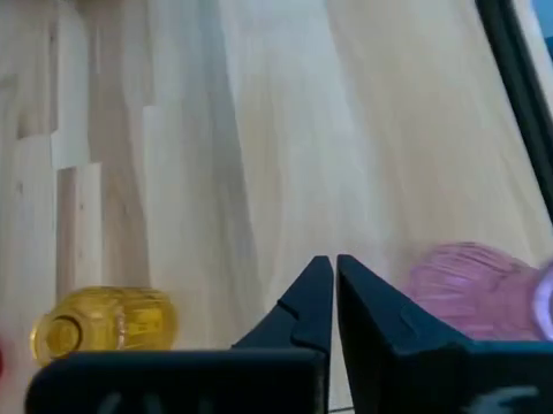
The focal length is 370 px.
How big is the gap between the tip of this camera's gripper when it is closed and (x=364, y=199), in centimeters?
15.9

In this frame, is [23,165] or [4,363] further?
[23,165]

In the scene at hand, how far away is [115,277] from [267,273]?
14.9 cm

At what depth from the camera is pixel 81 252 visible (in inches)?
13.39

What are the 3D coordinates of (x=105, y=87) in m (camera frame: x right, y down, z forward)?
(-0.167, -0.117, 0.375)

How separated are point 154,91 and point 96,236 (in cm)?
14.5

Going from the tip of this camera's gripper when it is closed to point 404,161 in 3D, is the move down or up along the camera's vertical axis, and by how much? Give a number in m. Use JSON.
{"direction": "up", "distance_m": 0.051}

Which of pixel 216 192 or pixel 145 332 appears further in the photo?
pixel 216 192

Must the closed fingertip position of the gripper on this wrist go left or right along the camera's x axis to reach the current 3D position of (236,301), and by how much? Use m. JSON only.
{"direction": "left", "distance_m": 0.049}

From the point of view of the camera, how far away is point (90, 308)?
0.232 meters

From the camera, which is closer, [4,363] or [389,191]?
[389,191]

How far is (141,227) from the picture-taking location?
1.099 ft

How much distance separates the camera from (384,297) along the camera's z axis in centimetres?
7.6

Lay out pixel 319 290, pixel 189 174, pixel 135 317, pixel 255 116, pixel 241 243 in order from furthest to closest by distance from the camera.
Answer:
1. pixel 189 174
2. pixel 241 243
3. pixel 255 116
4. pixel 135 317
5. pixel 319 290

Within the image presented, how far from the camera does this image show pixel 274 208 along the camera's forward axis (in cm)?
27.0

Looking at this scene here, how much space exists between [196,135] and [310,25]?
136mm

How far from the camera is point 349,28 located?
0.292 metres

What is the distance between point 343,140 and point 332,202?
0.156 feet

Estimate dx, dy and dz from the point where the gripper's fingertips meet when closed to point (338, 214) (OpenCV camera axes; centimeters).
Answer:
(2.6, -1.3, 15.2)

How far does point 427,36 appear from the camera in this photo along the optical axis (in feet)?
0.915

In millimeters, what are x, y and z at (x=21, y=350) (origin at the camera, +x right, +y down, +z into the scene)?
(-217, 122, 329)

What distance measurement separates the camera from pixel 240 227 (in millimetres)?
318

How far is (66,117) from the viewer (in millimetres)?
376

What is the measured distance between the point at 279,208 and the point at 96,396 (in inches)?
9.22

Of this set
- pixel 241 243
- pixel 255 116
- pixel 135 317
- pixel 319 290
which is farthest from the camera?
pixel 241 243

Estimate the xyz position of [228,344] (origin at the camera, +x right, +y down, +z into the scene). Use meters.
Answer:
(-0.037, 0.109, 0.298)

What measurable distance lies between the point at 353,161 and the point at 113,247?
22.0 centimetres
